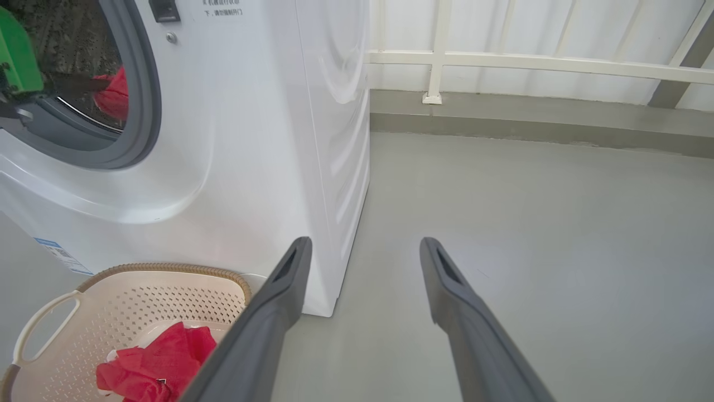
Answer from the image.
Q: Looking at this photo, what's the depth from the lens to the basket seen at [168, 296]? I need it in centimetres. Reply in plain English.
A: Close to 44.5 centimetres.
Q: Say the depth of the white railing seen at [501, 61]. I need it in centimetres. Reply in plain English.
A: About 87.3 centimetres.
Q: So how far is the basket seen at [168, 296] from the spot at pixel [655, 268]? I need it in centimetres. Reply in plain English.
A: My estimate is 91.9 centimetres.
